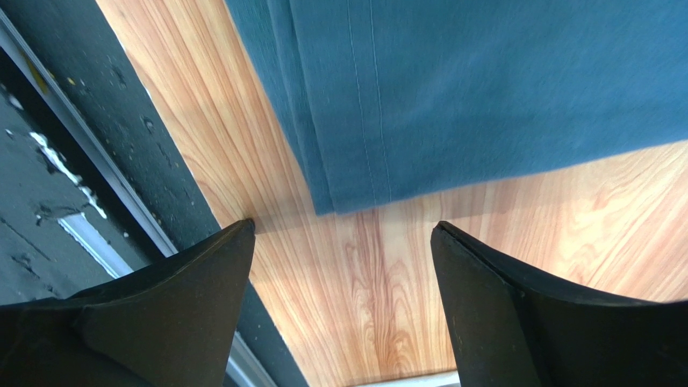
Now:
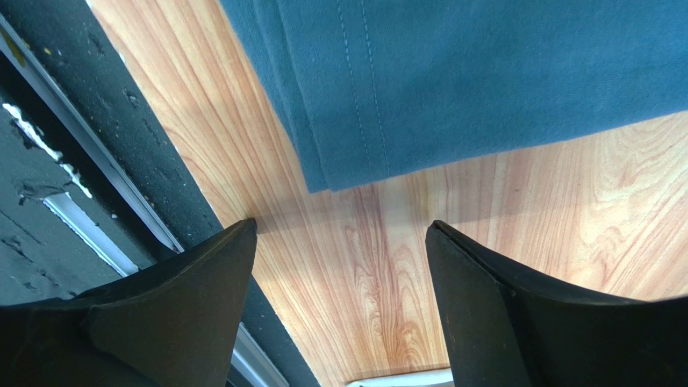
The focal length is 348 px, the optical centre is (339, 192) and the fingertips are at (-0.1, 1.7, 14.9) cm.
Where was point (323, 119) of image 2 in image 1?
[334, 151]
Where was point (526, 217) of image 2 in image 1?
[511, 235]
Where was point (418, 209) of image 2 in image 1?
[414, 229]
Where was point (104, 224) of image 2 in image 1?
[115, 242]
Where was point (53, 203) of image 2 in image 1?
[68, 223]
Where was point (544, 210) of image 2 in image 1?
[527, 230]
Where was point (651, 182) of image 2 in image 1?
[621, 205]
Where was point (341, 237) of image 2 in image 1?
[341, 253]
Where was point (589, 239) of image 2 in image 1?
[567, 255]
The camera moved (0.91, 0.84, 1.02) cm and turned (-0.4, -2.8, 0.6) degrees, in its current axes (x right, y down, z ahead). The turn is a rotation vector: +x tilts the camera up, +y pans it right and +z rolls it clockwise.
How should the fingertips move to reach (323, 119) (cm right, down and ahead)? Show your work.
In image 1: (334, 151)
Lens distortion: small
With the camera's turn undone = (334, 151) rotated by (0.4, 2.8, -0.6) degrees = (351, 148)
Shift in y = 148 − 119 = 29 px
Pixels from centre = 148 − 192 = -44 px
Depth = (focal length × move down − pixels from centre × move ahead) ÷ shift = (348 × 0.84 − (-44) × 1.02) ÷ 29 = (292.32 − (-44.88)) ÷ 29 = 337.2 ÷ 29 = 11.6 cm
Right of the camera = (x − centre x) × depth ÷ focal length = (323 − 339) × 11.6 ÷ 348 = -0.5 cm
Down from the camera = (y − centre y) × depth ÷ focal length = (119 − 192) × 11.6 ÷ 348 = -2.4 cm
From the fingertips = (right, down, depth) − fingertips = (-0.5, -2.4, 11.6) − (-0.1, 1.7, 14.9) = (-0.4, -4.1, -3.3) cm
Between the fingers? no
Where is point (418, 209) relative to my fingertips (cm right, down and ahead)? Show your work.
In image 1: (414, 229)
Lens distortion: small
With the camera's turn undone = (414, 229) rotated by (0.4, 2.8, -0.6) degrees = (432, 226)
Shift in y = 226 − 209 = 17 px
Pixels from centre = 226 − 192 = 34 px
Depth = (focal length × move down − pixels from centre × move ahead) ÷ shift = (348 × 0.84 − 34 × 1.02) ÷ 17 = (292.32 − 34.68) ÷ 17 = 257.64 ÷ 17 = 15.2 cm
Right of the camera = (x − centre x) × depth ÷ focal length = (418 − 339) × 15.2 ÷ 348 = 3.5 cm
Down from the camera = (y − centre y) × depth ÷ focal length = (209 − 192) × 15.2 ÷ 348 = 0.7 cm
From the fingertips = (right, down, depth) − fingertips = (3.5, 0.7, 15.2) − (-0.1, 1.7, 14.9) = (3.6, -1.0, 0.3) cm
Between the fingers? maybe
